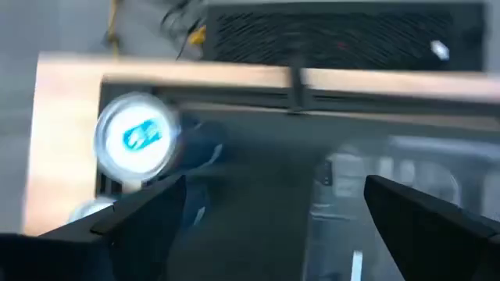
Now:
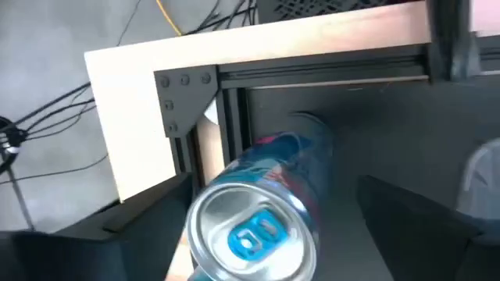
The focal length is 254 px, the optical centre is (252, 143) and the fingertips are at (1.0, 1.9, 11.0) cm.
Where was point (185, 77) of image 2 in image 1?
[126, 88]
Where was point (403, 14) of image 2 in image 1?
[280, 72]
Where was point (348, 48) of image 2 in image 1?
[243, 85]
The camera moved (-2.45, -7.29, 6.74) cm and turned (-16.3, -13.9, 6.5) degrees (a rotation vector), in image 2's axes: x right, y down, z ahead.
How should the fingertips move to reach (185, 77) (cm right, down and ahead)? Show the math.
Same point in image 1: (126, 88)
Lens distortion: small
With the camera's turn undone = (126, 88) rotated by (16.3, 13.9, -6.5) degrees = (178, 26)
Disparity in y = 26 - 77 = -51 px
Pixels from centre = 26 - 143 = -117 px
Depth = (focal length * move down - pixels from centre * move ahead) / disparity = (254 * (-7.29) - (-117) * 6.74) / (-51) = (-1851.66 - (-788.58)) / (-51) = -1063.08 / (-51) = 20.8 cm
Right of the camera = (x - centre x) * depth / focal length = (185 - 252) * 20.8 / 254 = -5.5 cm
Down from the camera = (y - centre y) * depth / focal length = (77 - 143) * 20.8 / 254 = -5.4 cm
From the fingertips = (right, down, depth) - fingertips = (-5.5, -5.4, 20.8) - (1.0, 1.9, 11.0) = (-6.5, -7.3, 9.8) cm
Between the fingers? no
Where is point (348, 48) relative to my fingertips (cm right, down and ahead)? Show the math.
Same point in image 1: (243, 85)
Lens distortion: small
With the camera's turn undone = (243, 85) rotated by (16.3, 13.9, -6.5) degrees = (296, -3)
Disparity in x = 296 - 348 = -52 px
Pixels from centre = 296 - 252 = 44 px
Depth = (focal length * move right - pixels from centre * move ahead) / disparity = (254 * (-2.45) - 44 * 6.74) / (-52) = (-622.3 - 296.56) / (-52) = -918.86 / (-52) = 17.7 cm
Right of the camera = (x - centre x) * depth / focal length = (348 - 252) * 17.7 / 254 = 6.7 cm
Down from the camera = (y - centre y) * depth / focal length = (48 - 143) * 17.7 / 254 = -6.6 cm
From the fingertips = (right, down, depth) - fingertips = (6.7, -6.6, 17.7) - (1.0, 1.9, 11.0) = (5.7, -8.5, 6.7) cm
Between the fingers? no
